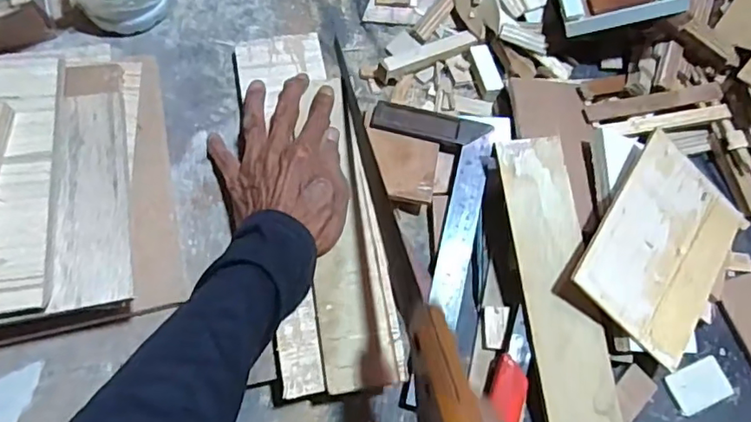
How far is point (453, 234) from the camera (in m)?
0.48
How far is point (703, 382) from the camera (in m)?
0.47
